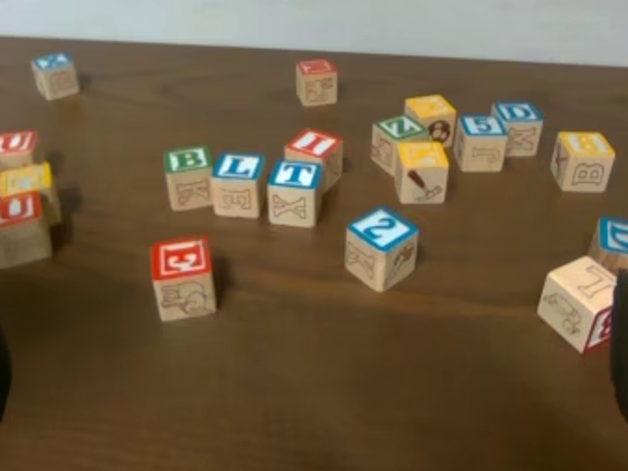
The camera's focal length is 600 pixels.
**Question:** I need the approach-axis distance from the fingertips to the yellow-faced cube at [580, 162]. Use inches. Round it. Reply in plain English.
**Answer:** Measured along the approach axis, the fingertips are short of the yellow-faced cube at [580, 162] by 11 inches.

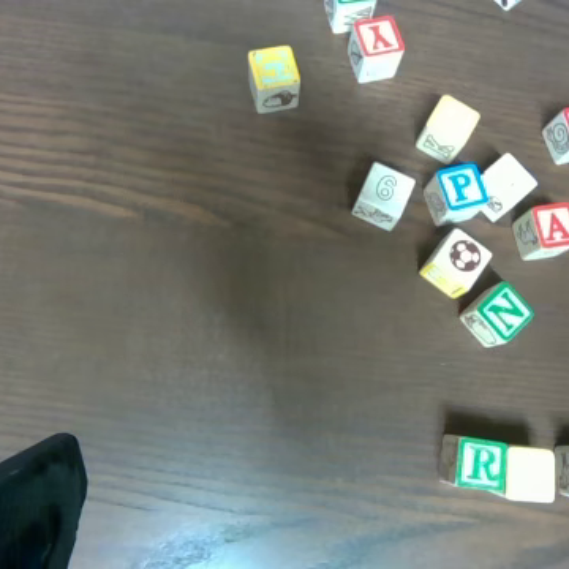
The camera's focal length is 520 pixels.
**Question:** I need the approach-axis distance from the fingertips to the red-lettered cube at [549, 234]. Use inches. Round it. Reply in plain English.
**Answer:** Measured along the approach axis, the fingertips are short of the red-lettered cube at [549, 234] by 10 inches.

